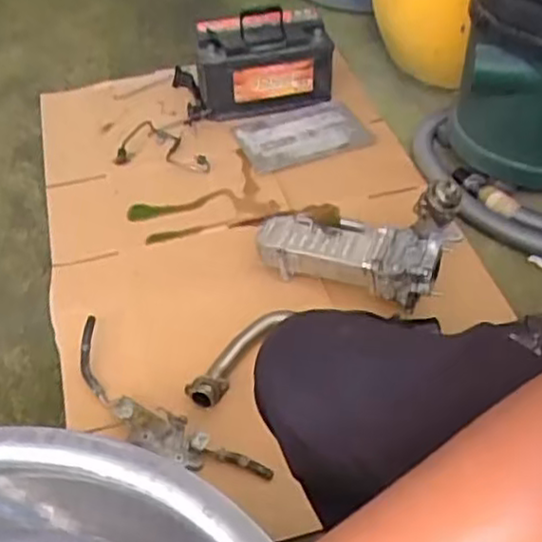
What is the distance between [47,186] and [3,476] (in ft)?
3.60

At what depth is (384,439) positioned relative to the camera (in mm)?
493

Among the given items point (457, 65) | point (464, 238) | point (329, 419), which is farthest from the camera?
point (457, 65)

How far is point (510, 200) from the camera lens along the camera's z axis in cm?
143.5

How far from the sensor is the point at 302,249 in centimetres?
127.6

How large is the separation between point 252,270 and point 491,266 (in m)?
0.45

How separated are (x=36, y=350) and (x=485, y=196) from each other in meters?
0.90

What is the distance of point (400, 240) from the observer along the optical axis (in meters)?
1.23

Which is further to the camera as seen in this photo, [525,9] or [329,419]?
[525,9]

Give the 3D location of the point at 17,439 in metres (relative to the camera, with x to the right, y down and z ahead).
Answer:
(-0.189, 0.126, 0.525)

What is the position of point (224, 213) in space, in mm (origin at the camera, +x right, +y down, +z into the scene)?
(-96, -118, 1474)

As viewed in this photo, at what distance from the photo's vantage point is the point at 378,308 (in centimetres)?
128.9

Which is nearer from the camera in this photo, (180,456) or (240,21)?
(180,456)

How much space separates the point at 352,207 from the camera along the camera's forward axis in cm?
152.6

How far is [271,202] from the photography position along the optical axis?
1.49 metres

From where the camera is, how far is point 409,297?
1.23 metres

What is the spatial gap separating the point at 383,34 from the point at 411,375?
1520 mm

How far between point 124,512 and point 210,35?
1.28 meters

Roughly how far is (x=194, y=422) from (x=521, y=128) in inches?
32.15

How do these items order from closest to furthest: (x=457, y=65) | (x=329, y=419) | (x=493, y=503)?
1. (x=493, y=503)
2. (x=329, y=419)
3. (x=457, y=65)

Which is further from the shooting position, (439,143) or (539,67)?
(439,143)

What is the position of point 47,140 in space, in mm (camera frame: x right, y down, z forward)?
(-515, -300, 1658)

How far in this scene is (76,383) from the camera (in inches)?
47.00
